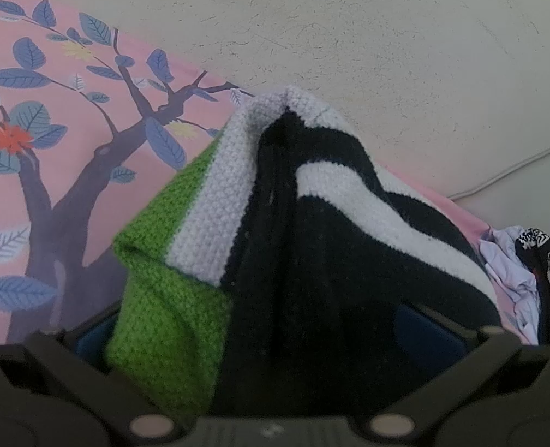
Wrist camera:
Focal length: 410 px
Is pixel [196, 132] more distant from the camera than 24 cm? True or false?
true
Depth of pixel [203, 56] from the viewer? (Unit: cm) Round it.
about 38 cm
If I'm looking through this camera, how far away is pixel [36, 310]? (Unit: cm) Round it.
about 13 cm
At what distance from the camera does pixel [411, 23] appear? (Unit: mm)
about 380 mm
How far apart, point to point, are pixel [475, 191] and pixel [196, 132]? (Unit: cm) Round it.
about 45 cm
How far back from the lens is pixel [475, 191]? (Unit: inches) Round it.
about 22 in
